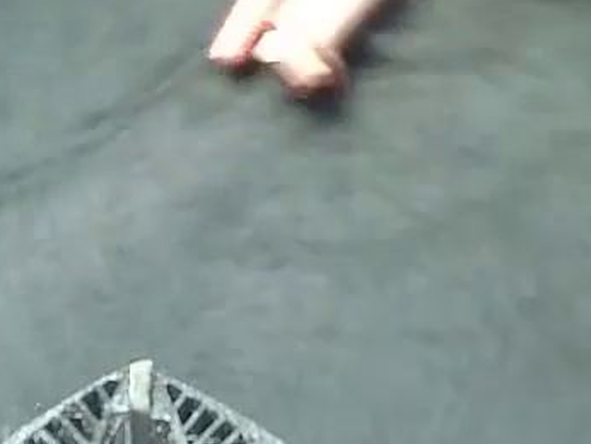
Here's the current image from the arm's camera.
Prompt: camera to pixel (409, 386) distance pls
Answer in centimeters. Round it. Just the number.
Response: 15

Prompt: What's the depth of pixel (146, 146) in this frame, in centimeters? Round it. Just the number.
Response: 18

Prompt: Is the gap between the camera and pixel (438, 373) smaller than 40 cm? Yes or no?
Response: yes

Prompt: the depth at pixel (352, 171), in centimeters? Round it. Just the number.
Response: 16

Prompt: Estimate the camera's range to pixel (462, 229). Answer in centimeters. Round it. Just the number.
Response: 16

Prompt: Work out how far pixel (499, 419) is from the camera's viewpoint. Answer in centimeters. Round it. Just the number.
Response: 14

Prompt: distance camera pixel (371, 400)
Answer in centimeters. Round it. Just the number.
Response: 15

